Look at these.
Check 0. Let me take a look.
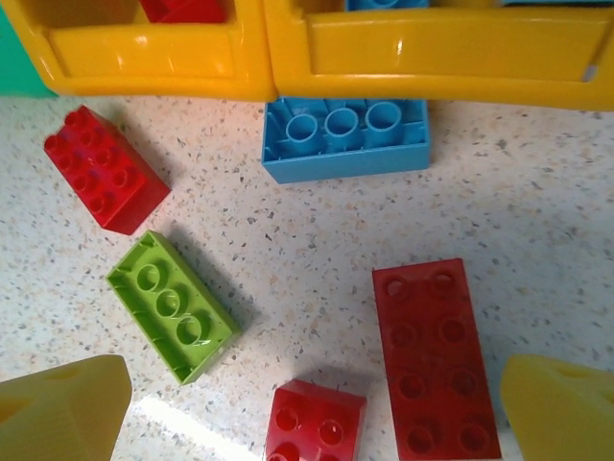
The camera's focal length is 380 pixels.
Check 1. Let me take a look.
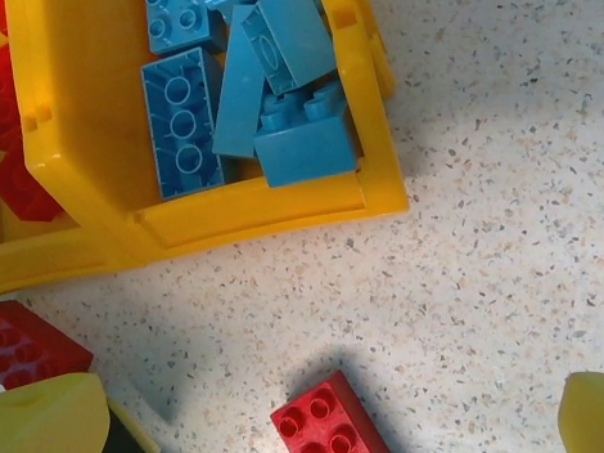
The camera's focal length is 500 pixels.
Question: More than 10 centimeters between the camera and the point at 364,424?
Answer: yes

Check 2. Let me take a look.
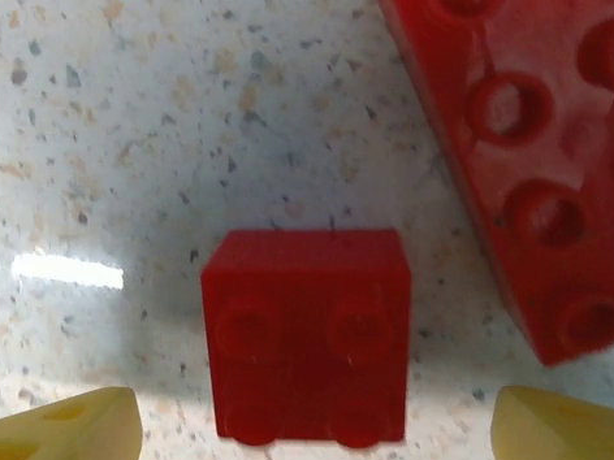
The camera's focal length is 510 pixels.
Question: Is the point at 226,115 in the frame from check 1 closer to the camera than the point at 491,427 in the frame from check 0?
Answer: no

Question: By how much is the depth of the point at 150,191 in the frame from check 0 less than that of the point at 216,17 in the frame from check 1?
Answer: 5.2 centimeters

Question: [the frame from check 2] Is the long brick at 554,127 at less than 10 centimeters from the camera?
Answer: yes

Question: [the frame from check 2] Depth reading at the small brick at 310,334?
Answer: 7.6 centimeters

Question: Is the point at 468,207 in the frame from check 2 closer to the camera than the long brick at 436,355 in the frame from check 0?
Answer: yes

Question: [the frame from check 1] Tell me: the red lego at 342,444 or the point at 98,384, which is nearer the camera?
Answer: the point at 98,384

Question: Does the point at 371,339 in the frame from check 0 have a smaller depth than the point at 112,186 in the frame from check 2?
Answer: no

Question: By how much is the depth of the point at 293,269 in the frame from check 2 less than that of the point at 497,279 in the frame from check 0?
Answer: 6.7 centimeters

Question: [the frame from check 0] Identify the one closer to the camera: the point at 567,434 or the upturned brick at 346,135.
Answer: the point at 567,434

